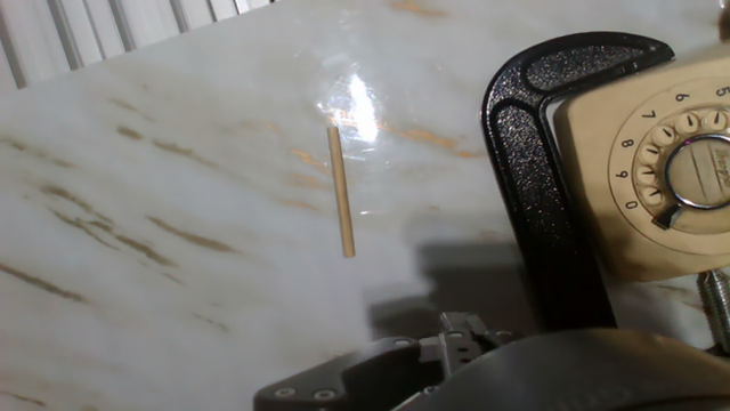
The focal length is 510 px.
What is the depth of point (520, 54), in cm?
37.8
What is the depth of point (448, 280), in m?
0.40
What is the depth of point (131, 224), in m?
0.40
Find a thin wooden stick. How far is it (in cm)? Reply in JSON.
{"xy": [333, 131], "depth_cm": 39.5}
